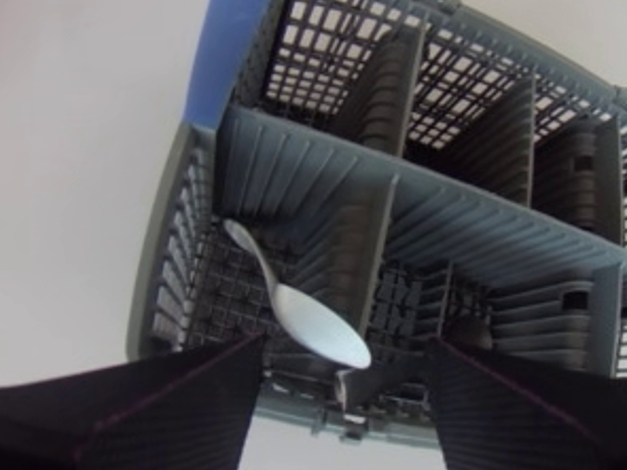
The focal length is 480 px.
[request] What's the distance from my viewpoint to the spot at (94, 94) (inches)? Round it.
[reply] 9 inches
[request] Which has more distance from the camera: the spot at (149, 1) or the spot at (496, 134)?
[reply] The spot at (149, 1)
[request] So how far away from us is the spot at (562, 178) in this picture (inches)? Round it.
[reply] 8 inches
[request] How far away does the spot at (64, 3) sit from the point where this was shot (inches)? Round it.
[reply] 10 inches
